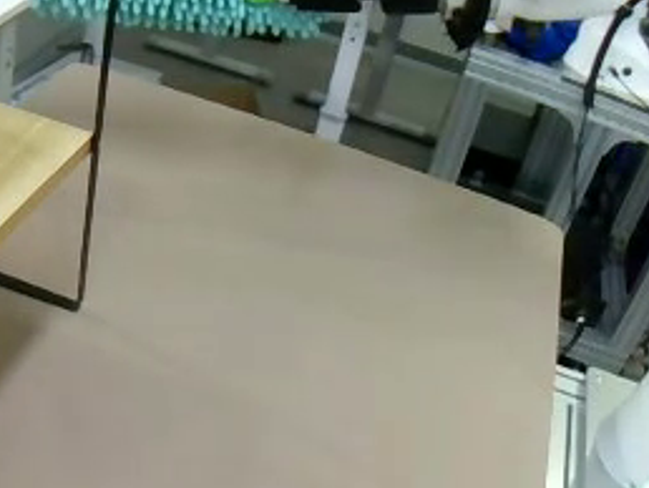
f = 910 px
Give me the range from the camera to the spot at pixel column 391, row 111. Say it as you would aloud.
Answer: Three hundred twenty-nine centimetres.
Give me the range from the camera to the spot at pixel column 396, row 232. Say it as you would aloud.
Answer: Ninety-one centimetres.
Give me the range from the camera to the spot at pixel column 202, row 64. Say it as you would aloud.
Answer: Three hundred twenty-one centimetres.
